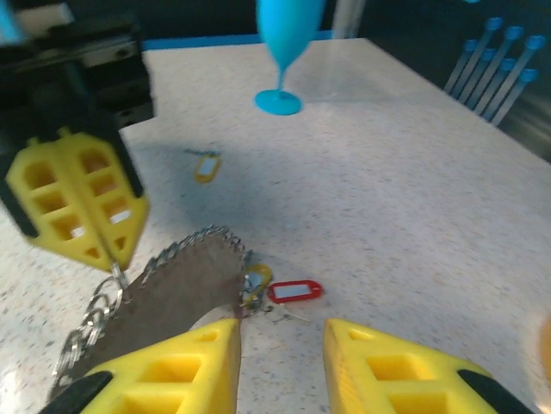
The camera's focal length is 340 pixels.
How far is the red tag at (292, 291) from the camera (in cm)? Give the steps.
Actual span ≈ 4.8 cm
Edge pixels: (267, 294), (322, 288)
Span in pixels = √((322 − 267)² + (294 − 288)²) = 55 px
Depth = focal length × actual span ÷ span in pixels = 340 × 4.8 ÷ 55 = 29.7 cm
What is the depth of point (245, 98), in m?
0.517
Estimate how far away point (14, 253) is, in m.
0.288
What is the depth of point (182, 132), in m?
0.439
